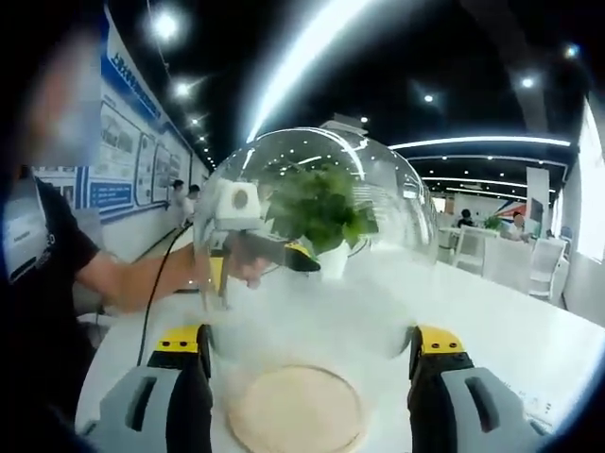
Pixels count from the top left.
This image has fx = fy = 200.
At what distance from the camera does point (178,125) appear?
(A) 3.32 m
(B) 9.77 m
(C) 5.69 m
(A) 3.32 m

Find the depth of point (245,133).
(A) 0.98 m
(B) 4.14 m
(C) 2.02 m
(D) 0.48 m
(B) 4.14 m

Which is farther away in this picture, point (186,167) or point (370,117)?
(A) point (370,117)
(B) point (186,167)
(B) point (186,167)

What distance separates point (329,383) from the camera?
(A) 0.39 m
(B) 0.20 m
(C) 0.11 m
(B) 0.20 m

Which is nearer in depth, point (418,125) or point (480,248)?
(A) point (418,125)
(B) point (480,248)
(B) point (480,248)

